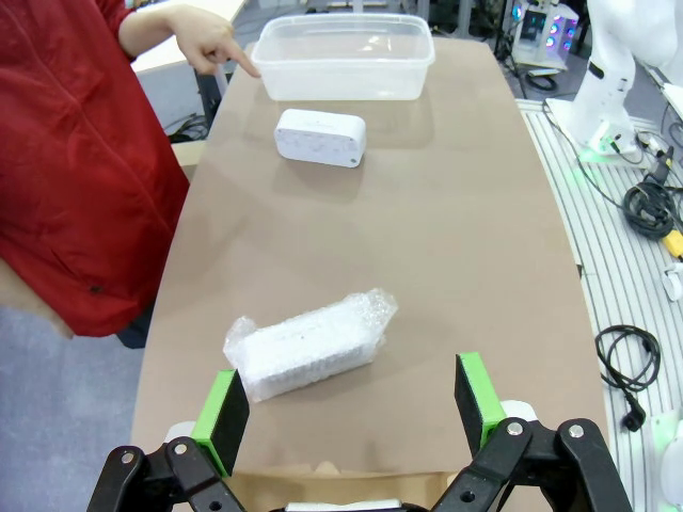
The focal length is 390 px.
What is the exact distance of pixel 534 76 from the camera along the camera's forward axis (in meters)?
2.342

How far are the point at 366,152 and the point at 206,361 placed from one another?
40.7 cm

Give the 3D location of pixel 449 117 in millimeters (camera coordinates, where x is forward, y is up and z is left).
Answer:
(663, 267, -192)

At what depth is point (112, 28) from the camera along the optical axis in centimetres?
46.8

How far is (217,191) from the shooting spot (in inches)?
23.31

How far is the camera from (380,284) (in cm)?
50.0

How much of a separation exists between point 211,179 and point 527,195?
514 mm

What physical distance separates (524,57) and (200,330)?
2.901 meters

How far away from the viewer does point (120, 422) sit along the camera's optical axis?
4.133ft

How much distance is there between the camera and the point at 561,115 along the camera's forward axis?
856 millimetres

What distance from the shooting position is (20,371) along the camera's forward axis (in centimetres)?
135.5

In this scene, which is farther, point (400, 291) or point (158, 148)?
point (158, 148)

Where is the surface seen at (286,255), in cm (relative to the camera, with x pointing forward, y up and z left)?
(52.7, 1.0, 8.0)

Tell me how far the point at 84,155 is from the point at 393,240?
1.483 feet

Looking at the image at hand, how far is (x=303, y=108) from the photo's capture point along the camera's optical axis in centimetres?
68.6

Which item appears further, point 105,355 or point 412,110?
point 105,355

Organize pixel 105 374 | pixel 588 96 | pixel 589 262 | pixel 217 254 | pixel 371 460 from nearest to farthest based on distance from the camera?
pixel 371 460 → pixel 217 254 → pixel 589 262 → pixel 588 96 → pixel 105 374

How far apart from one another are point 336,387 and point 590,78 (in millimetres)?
852

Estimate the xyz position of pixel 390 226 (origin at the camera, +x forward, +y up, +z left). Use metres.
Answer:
(0.545, 0.051, -0.064)

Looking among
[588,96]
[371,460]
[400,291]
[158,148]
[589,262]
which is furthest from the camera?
[588,96]

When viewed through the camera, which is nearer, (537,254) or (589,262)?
(537,254)

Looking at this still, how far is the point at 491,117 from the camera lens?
26.13 inches

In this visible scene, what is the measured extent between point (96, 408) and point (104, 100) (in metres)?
1.350
